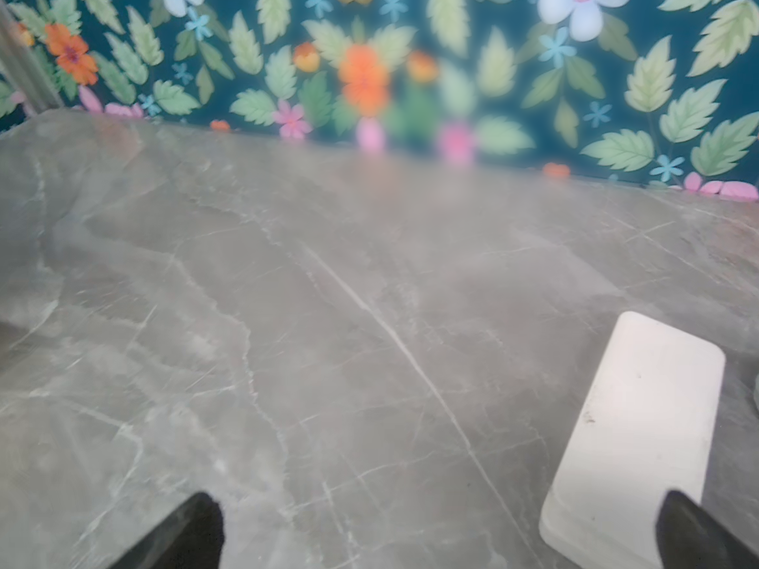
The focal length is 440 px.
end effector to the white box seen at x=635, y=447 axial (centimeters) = 10.6
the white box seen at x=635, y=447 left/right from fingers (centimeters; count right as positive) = 11.4
